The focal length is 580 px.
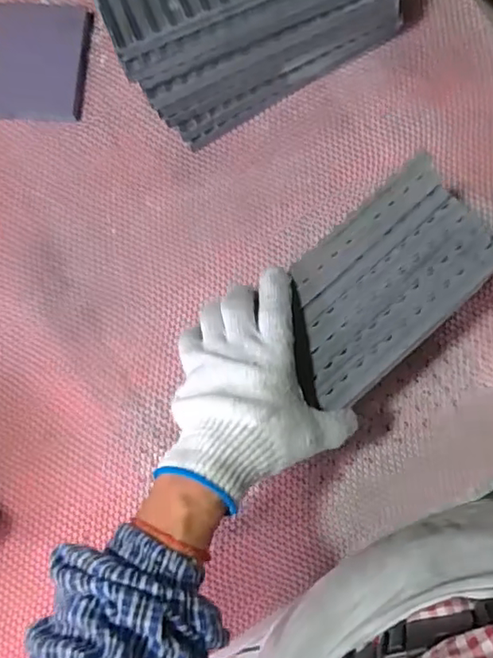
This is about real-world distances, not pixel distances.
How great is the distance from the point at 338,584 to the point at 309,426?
4.35 inches

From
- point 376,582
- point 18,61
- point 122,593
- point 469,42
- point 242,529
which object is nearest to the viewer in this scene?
point 122,593

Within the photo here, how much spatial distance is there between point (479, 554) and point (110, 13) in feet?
1.658

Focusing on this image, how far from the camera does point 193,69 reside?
54.6cm

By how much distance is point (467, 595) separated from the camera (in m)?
0.312

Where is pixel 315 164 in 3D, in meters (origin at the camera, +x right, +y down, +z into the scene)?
(0.071, -0.162, 0.597)

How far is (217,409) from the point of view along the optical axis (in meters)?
0.387

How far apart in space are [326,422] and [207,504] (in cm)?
10.7

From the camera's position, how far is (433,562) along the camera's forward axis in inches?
13.74

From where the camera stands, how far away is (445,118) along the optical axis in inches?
22.86

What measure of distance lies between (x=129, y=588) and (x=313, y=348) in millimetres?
212

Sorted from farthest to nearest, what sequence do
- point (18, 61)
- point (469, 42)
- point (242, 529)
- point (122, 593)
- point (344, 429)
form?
point (18, 61)
point (469, 42)
point (242, 529)
point (344, 429)
point (122, 593)

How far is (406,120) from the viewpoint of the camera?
23.23 inches

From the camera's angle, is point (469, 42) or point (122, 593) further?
point (469, 42)

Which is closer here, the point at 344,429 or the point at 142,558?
the point at 142,558

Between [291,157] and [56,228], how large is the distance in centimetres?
24.6

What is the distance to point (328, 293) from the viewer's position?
44.8cm

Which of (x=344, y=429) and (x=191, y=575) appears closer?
(x=191, y=575)

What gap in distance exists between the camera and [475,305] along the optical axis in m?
0.540

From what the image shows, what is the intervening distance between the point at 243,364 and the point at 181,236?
0.840 ft

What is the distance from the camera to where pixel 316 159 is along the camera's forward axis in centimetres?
59.8

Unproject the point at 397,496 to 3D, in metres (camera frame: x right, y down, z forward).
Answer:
(0.140, 0.155, 0.515)

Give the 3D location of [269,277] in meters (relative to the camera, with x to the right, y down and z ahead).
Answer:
(0.019, -0.037, 0.440)
